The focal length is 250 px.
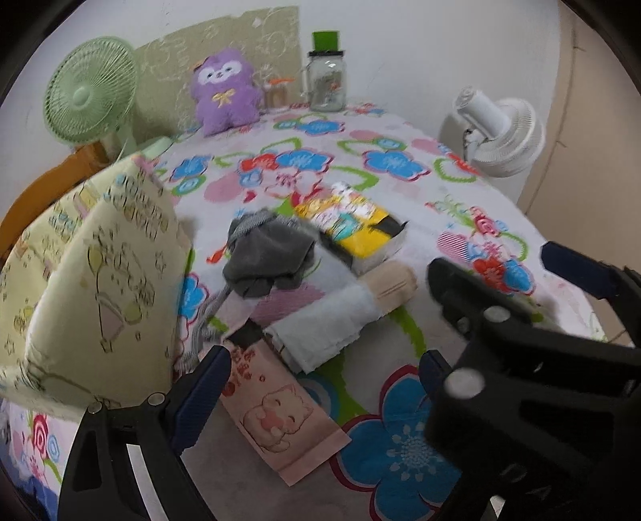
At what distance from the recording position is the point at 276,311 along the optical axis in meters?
0.155

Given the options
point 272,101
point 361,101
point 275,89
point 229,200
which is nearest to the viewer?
point 229,200

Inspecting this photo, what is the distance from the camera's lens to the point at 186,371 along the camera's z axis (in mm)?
130

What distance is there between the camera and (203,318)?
0.154 metres

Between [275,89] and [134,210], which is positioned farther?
[275,89]

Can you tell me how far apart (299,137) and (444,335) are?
0.339 meters

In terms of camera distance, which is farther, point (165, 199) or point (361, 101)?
point (361, 101)

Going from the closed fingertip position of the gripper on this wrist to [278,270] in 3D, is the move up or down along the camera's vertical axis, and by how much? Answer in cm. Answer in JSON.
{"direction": "up", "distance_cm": 4.1}

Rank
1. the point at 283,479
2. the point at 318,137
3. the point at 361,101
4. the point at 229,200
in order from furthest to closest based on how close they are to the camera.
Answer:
the point at 361,101 > the point at 318,137 > the point at 229,200 > the point at 283,479

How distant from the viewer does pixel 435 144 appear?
0.322 m

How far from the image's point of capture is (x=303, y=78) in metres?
0.458

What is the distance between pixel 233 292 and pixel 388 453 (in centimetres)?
14.1

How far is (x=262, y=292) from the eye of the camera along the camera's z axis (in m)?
0.158

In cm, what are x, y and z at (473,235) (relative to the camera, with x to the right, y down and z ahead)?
(13.6, -4.1, 19.1)

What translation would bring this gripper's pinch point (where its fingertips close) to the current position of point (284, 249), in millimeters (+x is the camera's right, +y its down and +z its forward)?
(-23, -53, 15)

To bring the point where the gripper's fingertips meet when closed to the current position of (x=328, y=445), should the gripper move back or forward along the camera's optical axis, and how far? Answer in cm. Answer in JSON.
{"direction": "back", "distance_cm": 3.0}

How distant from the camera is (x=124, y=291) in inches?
3.64

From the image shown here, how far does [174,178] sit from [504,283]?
0.415 metres

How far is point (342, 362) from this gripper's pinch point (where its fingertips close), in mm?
16

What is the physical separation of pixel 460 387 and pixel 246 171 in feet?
1.001

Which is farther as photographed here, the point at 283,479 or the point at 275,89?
the point at 275,89

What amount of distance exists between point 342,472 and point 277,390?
0.183 feet

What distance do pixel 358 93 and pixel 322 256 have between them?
0.596 meters

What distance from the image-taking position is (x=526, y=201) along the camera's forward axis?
2.869 feet

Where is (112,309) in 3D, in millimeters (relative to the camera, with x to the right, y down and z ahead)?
(-95, 13, 81)

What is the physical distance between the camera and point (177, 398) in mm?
70

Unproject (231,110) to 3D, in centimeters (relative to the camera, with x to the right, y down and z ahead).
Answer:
(-17.8, -33.2, 37.2)
